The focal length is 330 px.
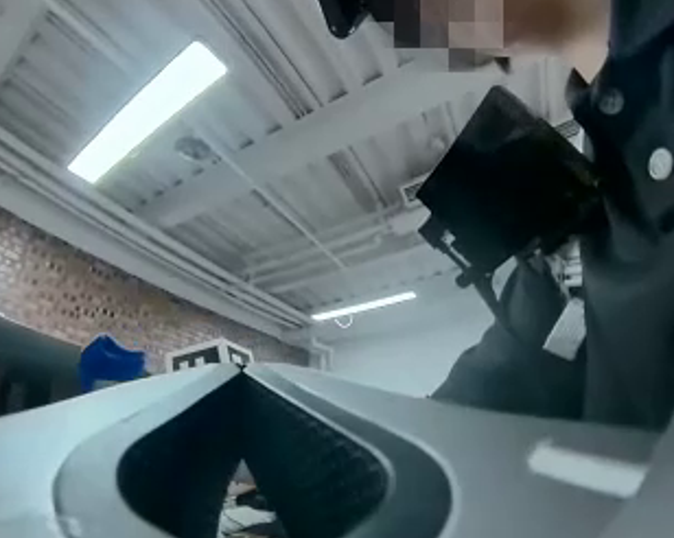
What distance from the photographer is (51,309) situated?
180.9cm

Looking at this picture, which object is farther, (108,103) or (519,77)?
(519,77)

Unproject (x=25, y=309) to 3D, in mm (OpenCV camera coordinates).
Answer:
(-2044, 401, 1624)

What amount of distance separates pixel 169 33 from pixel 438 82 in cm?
154.5

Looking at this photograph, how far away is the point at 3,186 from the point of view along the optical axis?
1.491 meters

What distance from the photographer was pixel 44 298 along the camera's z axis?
1.771 metres

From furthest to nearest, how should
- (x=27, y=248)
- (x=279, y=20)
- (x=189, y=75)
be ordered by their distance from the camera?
(x=27, y=248) → (x=279, y=20) → (x=189, y=75)

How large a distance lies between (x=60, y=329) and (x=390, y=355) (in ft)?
11.619

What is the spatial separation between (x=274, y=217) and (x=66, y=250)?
71.09 inches

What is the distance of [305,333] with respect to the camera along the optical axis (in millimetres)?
4499

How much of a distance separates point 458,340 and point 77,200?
404.8 centimetres

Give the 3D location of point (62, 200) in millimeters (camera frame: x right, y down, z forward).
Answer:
(-1918, -420, 1766)

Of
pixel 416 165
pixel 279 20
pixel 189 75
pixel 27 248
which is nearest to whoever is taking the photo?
pixel 189 75

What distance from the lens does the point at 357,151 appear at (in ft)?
7.693

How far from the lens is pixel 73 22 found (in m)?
0.840

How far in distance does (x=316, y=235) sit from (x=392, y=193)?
31.68 inches

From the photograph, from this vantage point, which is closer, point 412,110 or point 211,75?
point 211,75

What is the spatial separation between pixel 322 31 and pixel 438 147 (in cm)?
123.2

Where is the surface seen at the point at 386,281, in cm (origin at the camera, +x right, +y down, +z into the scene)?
(59.2, 14.8, 418.3)

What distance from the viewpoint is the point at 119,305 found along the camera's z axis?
7.776ft

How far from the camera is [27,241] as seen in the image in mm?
1685

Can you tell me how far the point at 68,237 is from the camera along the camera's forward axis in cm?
197.2

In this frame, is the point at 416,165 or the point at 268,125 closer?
the point at 268,125
